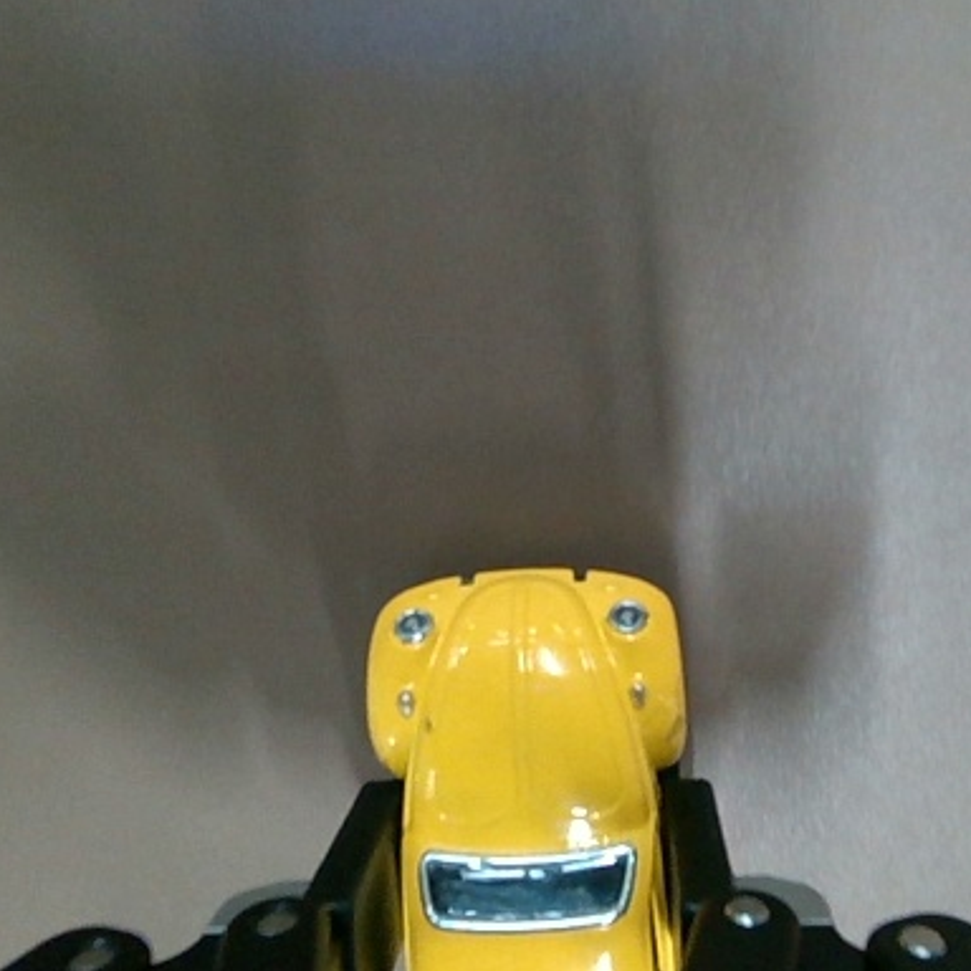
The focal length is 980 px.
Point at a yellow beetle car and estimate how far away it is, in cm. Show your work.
Location: (527, 694)
Edge pixels: (403, 820), (658, 820)
Size in pixels = 658 - 403 = 255 px
Real size ≈ 3.3 cm
Distance from the camera = focal length · real size / size in pixels = 980 · 3.3 / 255 = 12.7 cm
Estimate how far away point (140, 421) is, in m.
0.148
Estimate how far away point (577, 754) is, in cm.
12.6
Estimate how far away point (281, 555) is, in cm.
15.2
